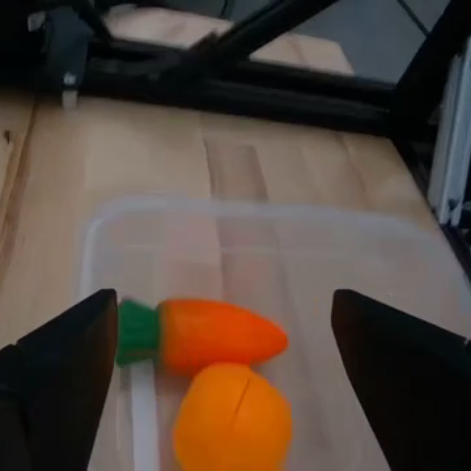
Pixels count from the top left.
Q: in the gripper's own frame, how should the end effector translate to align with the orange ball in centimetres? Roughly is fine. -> 1 cm right / 7 cm down.
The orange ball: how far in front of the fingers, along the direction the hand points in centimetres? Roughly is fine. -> 4 cm.
